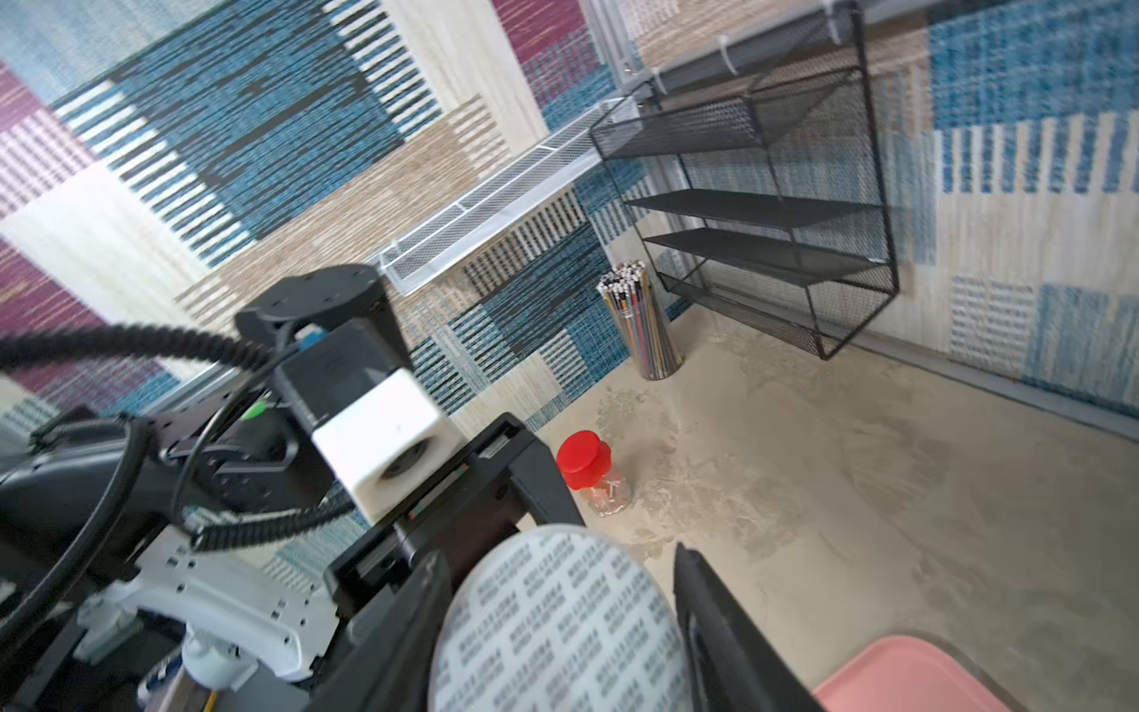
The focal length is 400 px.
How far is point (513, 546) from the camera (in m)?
0.091
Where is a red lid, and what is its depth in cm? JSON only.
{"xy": [583, 455], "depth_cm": 51.3}
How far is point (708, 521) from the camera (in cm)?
48.1
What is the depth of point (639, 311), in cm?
64.2
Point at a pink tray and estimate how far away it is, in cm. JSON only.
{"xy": [899, 676], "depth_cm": 31.3}
